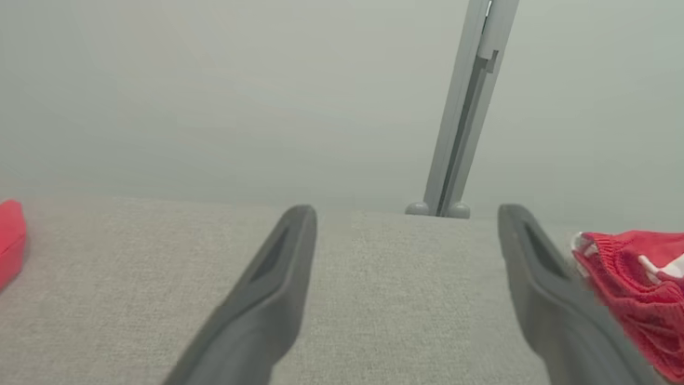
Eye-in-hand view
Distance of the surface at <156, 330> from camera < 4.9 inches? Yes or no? no
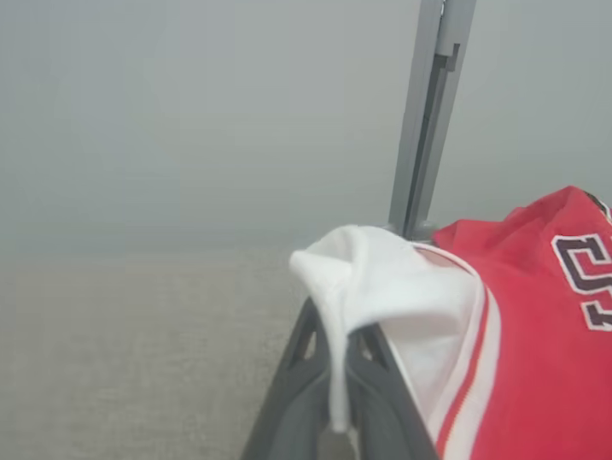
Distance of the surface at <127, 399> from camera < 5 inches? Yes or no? no
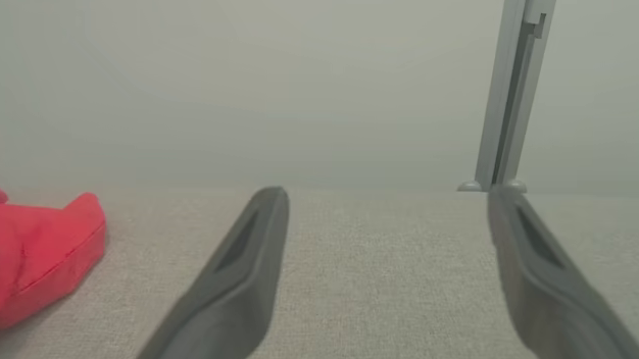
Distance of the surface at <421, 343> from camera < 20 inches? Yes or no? yes
